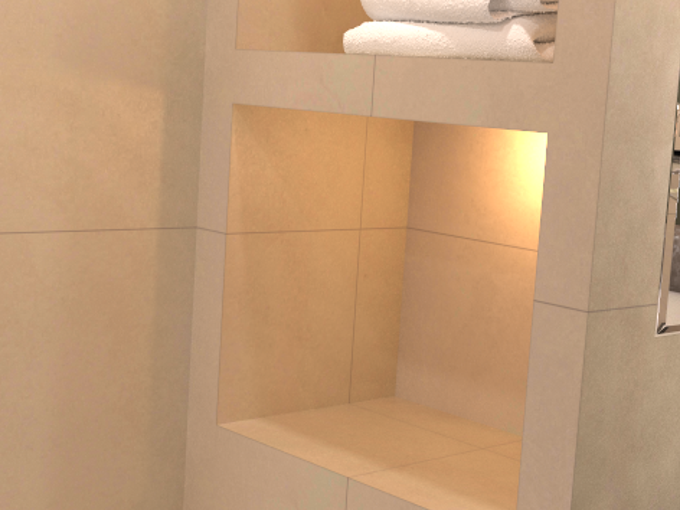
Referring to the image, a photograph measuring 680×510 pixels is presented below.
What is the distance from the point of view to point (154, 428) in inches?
78.0

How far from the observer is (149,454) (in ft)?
6.50

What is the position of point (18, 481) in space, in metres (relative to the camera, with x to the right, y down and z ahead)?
(-0.45, 0.32, 1.84)

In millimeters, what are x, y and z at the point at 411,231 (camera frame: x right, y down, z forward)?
(121, -40, 2158)

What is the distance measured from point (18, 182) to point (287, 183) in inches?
16.3

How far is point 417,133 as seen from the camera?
84.2 inches

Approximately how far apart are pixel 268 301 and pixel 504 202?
401 millimetres

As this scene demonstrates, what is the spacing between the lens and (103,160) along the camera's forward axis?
73.1 inches

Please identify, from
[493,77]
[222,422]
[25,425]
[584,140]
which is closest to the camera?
[584,140]

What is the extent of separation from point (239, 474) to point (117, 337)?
27 cm

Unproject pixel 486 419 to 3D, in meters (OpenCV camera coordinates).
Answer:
(0.24, 0.27, 2.05)

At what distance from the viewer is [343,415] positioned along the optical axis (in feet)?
6.74

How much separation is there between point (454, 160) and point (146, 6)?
0.55 meters

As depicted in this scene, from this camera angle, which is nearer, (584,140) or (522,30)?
(584,140)

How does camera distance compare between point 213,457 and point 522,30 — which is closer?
point 522,30

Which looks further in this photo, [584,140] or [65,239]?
[65,239]

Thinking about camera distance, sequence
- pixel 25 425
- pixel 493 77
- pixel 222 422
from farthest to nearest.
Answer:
pixel 222 422, pixel 25 425, pixel 493 77

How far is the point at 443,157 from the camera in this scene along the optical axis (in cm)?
209

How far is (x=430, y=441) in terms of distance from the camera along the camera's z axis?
1.93m

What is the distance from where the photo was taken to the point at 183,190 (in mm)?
1953

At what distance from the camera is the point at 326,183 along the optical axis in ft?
6.68

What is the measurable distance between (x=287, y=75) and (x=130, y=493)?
68cm

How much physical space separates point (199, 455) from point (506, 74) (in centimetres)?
84
